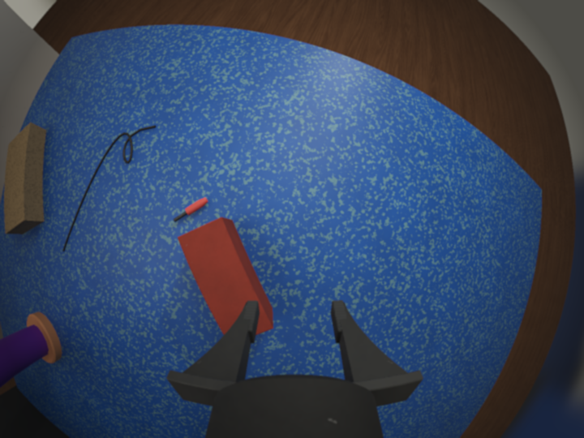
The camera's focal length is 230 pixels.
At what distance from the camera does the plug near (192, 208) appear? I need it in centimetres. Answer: It's roughly 22 cm from the lens.
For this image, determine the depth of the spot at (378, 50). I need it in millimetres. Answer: Approximately 1178 mm.
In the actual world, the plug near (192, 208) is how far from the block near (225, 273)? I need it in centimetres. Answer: Best guess: 9 cm.
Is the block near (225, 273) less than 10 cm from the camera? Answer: No
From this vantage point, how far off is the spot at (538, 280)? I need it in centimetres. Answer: I'd say 128 cm.
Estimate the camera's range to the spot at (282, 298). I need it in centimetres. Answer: The camera is 23 cm from the spot at (282, 298).
